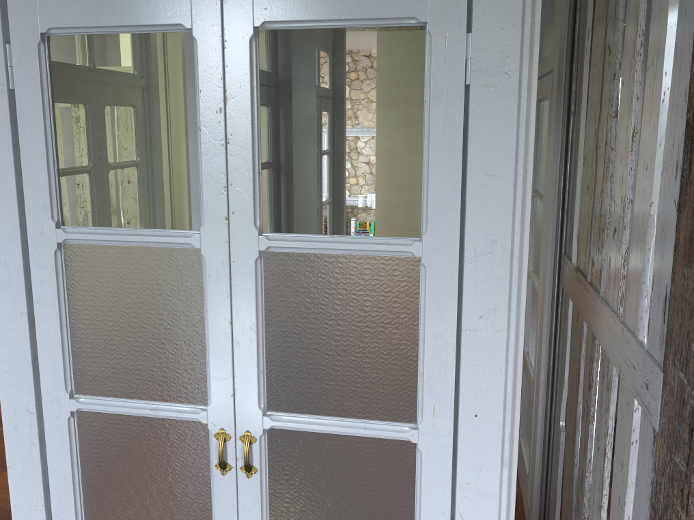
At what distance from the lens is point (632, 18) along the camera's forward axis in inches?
55.6

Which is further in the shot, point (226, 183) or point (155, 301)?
point (155, 301)

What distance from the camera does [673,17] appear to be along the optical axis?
1170mm

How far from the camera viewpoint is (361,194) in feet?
4.28

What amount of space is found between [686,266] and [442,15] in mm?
651

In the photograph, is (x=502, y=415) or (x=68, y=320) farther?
(x=68, y=320)

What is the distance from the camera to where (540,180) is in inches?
111

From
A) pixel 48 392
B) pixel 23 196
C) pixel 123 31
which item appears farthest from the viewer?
pixel 48 392

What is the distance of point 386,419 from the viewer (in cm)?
141

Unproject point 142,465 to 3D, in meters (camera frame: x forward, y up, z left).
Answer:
(1.55, -0.52, 0.51)

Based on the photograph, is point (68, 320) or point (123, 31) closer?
point (123, 31)

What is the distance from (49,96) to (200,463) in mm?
950

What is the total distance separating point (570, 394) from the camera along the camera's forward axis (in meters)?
2.06

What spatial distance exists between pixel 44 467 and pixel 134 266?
0.61m

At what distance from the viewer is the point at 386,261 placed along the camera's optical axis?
1.33m

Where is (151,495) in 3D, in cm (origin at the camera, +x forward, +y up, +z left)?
(157, -60, 50)

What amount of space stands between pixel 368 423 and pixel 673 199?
0.80 m

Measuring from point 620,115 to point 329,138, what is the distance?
76 cm

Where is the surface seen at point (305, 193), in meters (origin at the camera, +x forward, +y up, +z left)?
(1.33, 0.15, 0.09)

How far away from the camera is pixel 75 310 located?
1492mm

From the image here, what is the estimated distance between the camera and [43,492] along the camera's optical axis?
62.7 inches

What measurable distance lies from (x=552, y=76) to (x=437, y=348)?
161 centimetres

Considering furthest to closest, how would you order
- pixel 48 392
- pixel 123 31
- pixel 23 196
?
1. pixel 48 392
2. pixel 23 196
3. pixel 123 31
